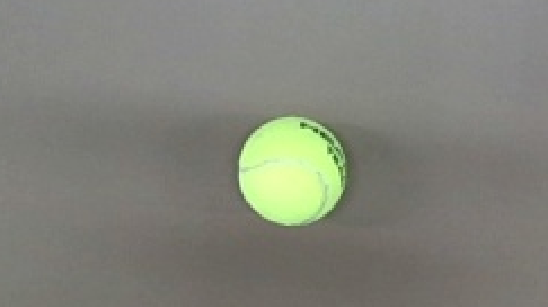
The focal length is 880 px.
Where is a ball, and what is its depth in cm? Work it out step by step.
Location: (294, 170)
Endpoints: (293, 116), (293, 226)
Size in the image = 226 - 116 = 110 px
True size ~ 6.7 cm
Depth = focal length * true size / size in the image = 880 * 6.7 / 110 = 53.6 cm
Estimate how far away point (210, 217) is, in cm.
57.3
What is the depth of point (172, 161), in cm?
56.6
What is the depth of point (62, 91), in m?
0.56
